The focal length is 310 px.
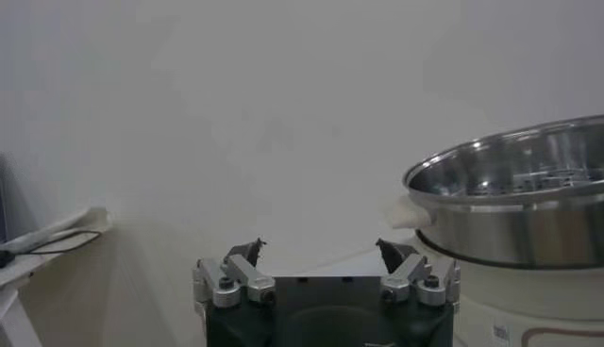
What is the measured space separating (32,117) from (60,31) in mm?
207

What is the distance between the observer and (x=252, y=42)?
25.34 inches

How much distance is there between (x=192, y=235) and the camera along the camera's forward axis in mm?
726

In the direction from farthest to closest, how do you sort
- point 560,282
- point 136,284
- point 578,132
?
point 136,284 > point 578,132 > point 560,282

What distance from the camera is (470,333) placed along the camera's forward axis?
1.192ft

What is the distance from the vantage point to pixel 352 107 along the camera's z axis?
26.14 inches

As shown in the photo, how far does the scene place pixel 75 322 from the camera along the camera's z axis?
781 millimetres

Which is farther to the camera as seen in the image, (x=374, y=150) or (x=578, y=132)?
(x=374, y=150)

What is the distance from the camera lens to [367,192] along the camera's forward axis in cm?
70.2

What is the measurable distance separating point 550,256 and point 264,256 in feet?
1.873

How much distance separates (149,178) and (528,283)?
0.706m

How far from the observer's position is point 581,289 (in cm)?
26.4

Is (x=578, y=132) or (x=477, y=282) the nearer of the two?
(x=477, y=282)

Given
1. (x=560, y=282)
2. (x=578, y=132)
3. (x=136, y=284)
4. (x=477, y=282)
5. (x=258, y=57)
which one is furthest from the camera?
(x=136, y=284)

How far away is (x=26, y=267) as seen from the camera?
0.543 m

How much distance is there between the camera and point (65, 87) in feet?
2.254

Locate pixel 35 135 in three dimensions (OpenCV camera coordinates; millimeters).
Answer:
(-623, -92, 713)

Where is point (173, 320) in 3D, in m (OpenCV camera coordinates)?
(-0.325, 0.362, 0.768)

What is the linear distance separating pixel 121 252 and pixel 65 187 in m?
0.200

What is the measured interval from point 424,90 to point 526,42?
0.237m

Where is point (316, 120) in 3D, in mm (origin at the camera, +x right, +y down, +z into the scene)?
(28, -117, 670)

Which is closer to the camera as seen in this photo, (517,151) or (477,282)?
(477,282)

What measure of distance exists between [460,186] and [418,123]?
0.762 feet
